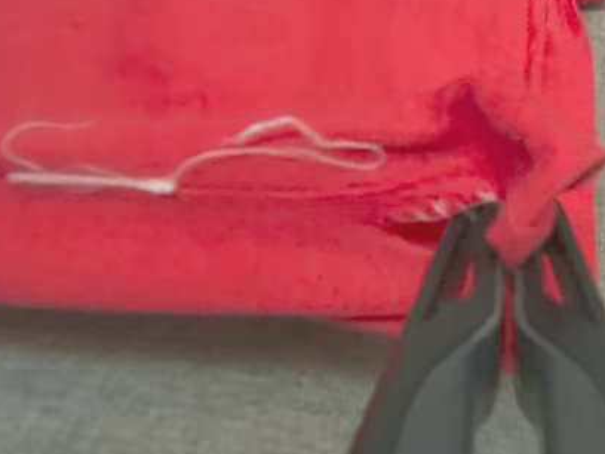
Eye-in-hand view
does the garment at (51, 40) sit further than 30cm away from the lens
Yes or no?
no

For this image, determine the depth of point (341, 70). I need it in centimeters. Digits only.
16.6

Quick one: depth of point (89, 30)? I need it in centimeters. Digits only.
19.9

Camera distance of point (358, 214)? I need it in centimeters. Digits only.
14.2

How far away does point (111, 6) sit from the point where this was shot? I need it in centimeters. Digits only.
20.1

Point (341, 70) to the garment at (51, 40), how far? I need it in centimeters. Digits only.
8.2

